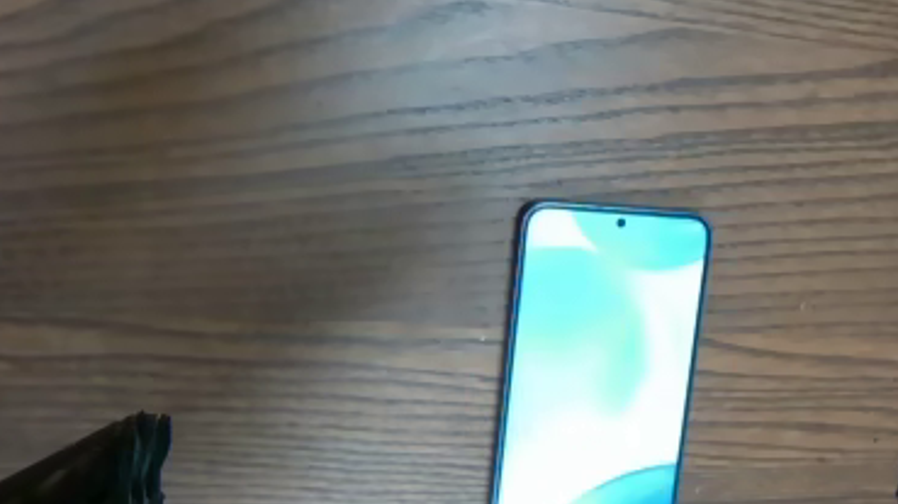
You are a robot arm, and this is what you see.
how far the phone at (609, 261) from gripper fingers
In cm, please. 20.4cm
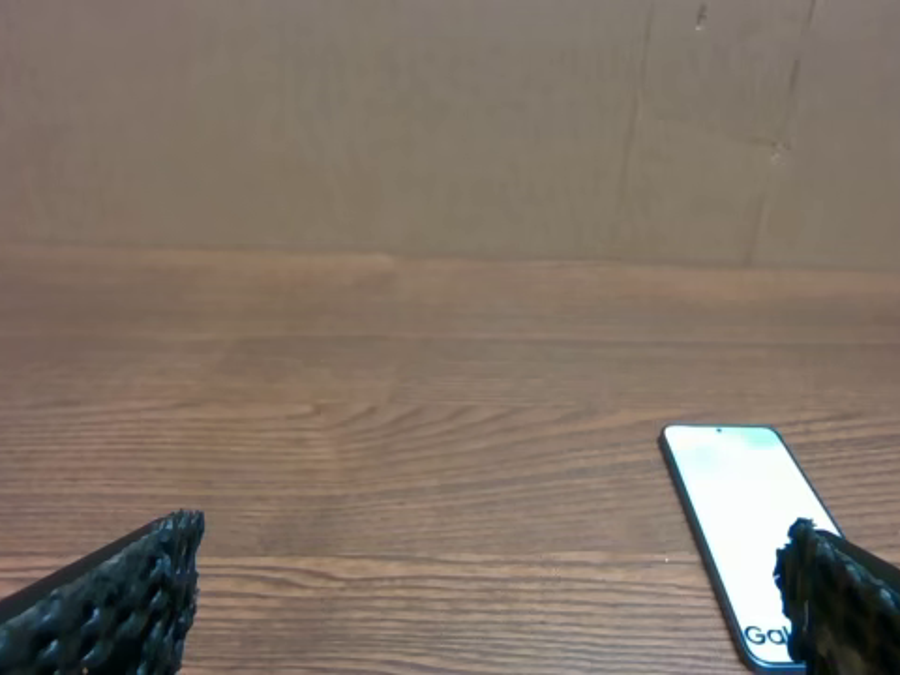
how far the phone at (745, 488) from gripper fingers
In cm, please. 28.3cm
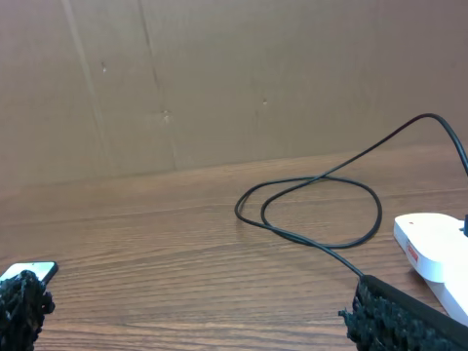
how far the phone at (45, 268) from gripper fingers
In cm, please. 39.3cm
